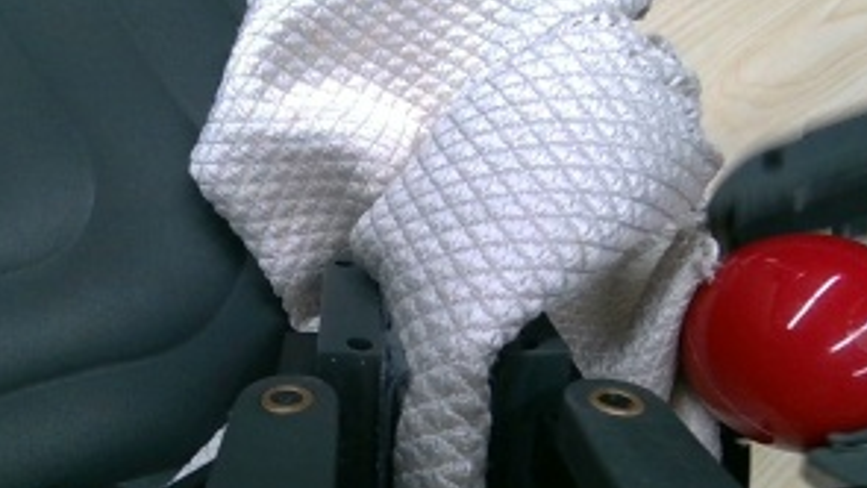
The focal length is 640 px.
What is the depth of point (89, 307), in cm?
13.9
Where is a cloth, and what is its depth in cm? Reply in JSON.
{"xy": [451, 130], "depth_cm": 8.9}
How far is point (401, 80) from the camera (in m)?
0.112
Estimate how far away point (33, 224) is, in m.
0.143
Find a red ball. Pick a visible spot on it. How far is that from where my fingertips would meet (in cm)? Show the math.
Where the fingertips would meet: at (412, 313), depth ≈ 11.4 cm
Red ball: at (815, 327), depth ≈ 8.1 cm
Forward = object depth - fingertip depth = 8.1 - 11.4 = -3.3 cm
Right of the fingertips ≈ 4.9 cm
Down from the fingertips ≈ 0.0 cm
Distance = √(forward² + right² + down²) = √((-3.3)² + 4.9² + 0.0²) = 5.9 cm
